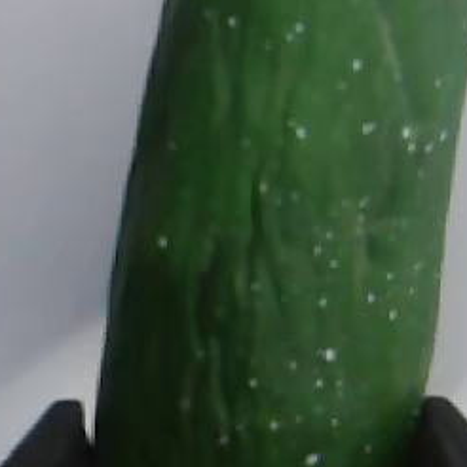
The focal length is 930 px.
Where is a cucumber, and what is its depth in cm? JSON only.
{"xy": [281, 245], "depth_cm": 9.5}
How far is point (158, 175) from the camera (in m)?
0.10
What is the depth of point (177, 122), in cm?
9.7
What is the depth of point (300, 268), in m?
0.10
